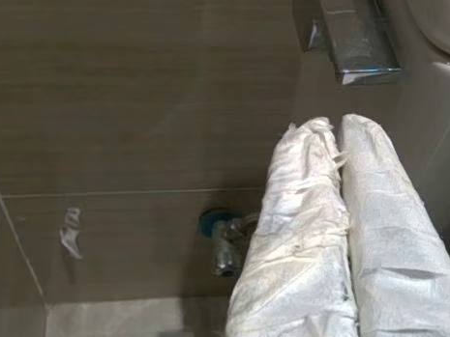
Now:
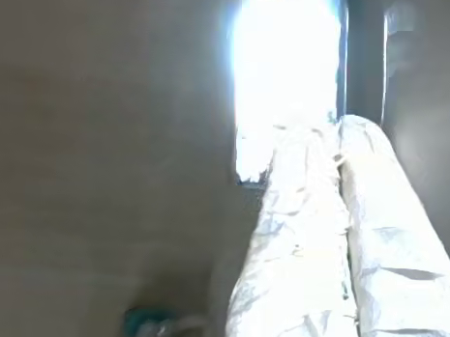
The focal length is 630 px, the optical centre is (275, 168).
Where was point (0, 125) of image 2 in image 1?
[102, 88]
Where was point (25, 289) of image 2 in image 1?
[124, 208]
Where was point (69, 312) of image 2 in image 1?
[158, 222]
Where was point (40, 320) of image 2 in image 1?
[136, 230]
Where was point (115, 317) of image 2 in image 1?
[194, 222]
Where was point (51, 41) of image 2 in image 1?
[139, 23]
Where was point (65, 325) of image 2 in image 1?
[155, 233]
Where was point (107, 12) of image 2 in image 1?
out of view
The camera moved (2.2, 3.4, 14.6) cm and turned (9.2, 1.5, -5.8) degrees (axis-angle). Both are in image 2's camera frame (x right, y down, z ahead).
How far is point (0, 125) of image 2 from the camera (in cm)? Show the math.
Same point in image 1: (102, 88)
Lens distortion: small
With the camera's turn undone = (102, 88) rotated by (-9.2, -1.5, 5.8) degrees = (90, 171)
Disparity in x = 90 - 0 = 90 px
Pixels from centre = 90 - 275 = -185 px
Depth = (focal length * move right - pixels from centre * move ahead) / disparity = (630 * 2.2 - (-185) * 14.6) / 90 = (1386 - (-2701)) / 90 = 4087 / 90 = 45.4 cm
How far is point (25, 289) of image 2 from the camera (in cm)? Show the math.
Same point in image 1: (124, 208)
Lens distortion: small
With the camera's turn undone = (124, 208) rotated by (-9.2, -1.5, 5.8) degrees = (94, 295)
Disparity in x = 94 - 25 = 69 px
Pixels from centre = 94 - 275 = -181 px
Depth = (focal length * move right - pixels from centre * move ahead) / disparity = (630 * 2.2 - (-181) * 14.6) / 69 = (1386 - (-2642.6)) / 69 = 4028.6 / 69 = 58.4 cm
